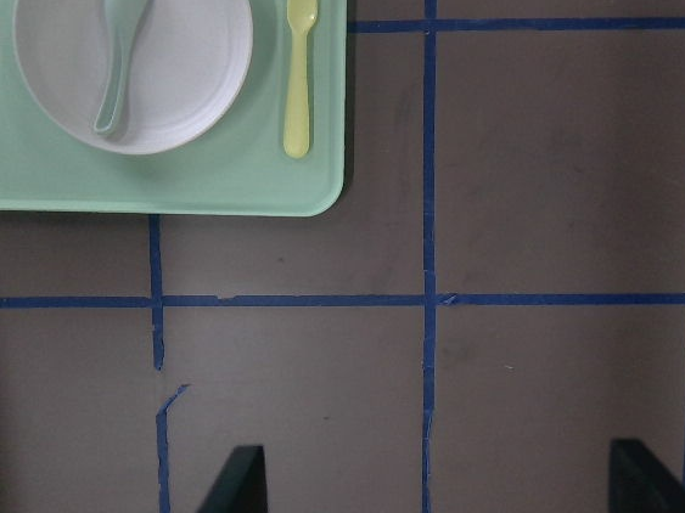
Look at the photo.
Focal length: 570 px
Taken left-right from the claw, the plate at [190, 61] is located 18.7 cm to the left.
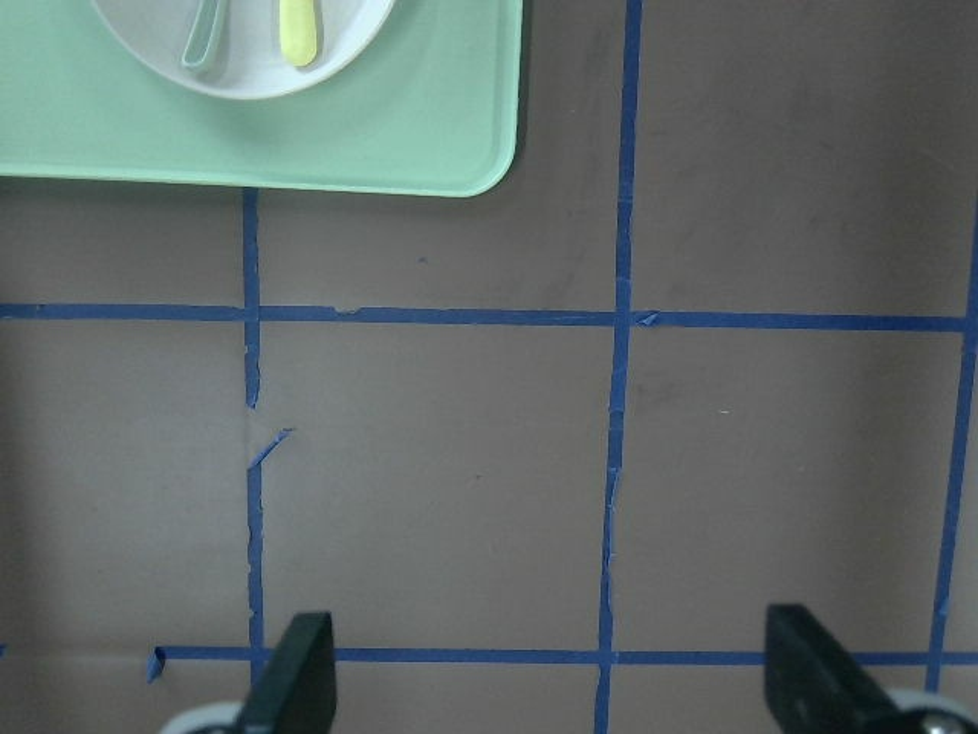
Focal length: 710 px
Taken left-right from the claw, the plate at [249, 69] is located 16.7 cm to the left.
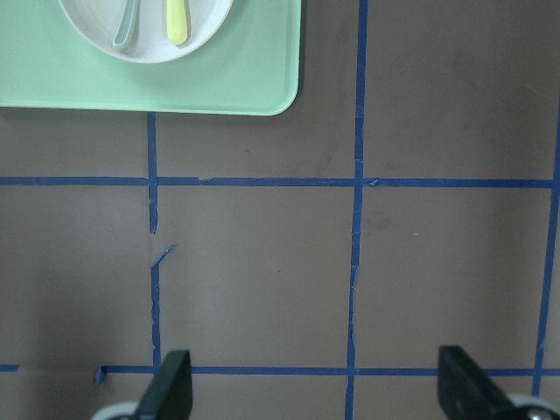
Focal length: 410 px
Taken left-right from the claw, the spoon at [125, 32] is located 19.2 cm to the left.
